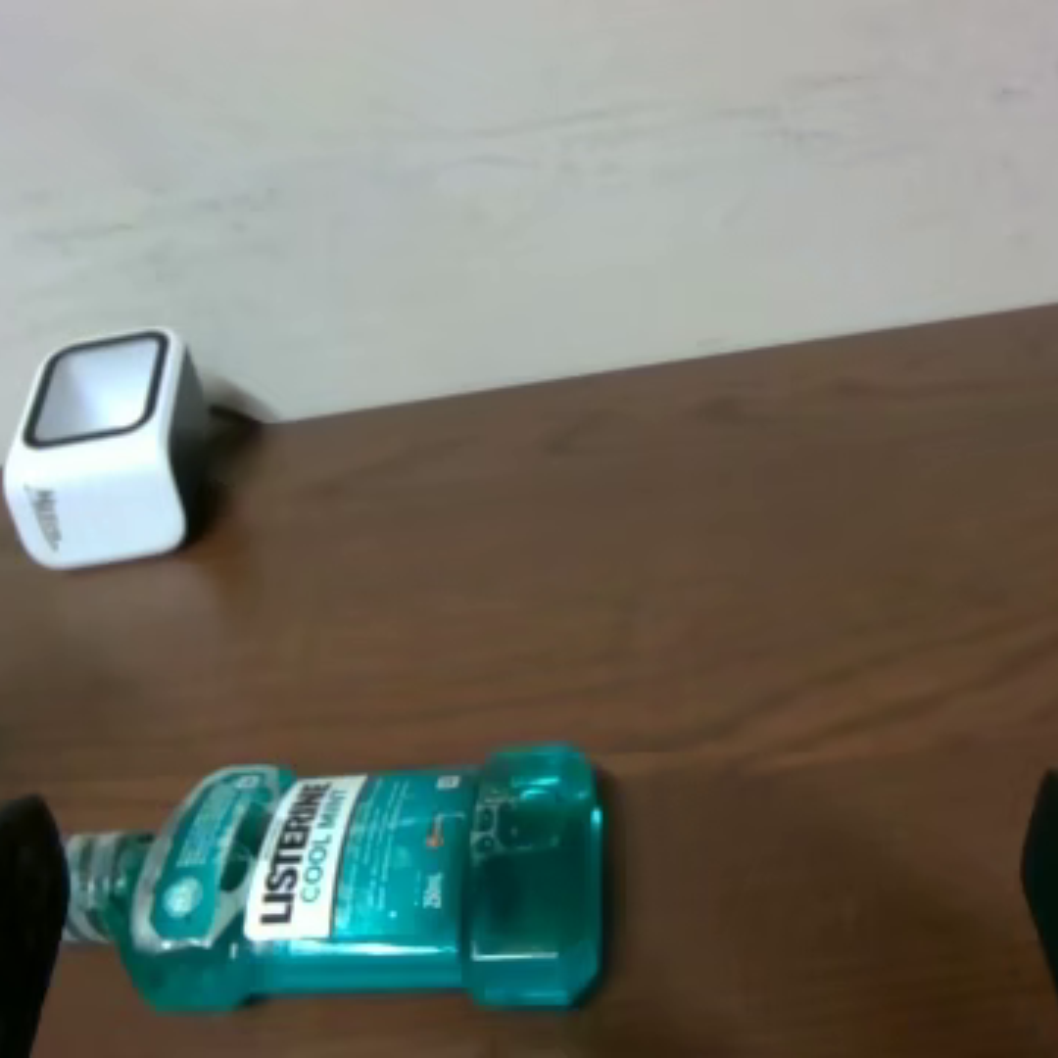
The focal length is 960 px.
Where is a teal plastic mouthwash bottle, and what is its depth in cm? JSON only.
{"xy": [398, 880], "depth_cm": 25.1}
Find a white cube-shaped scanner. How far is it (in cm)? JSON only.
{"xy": [104, 468], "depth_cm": 46.8}
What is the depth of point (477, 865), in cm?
24.9
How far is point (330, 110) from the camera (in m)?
0.52
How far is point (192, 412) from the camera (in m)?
0.54
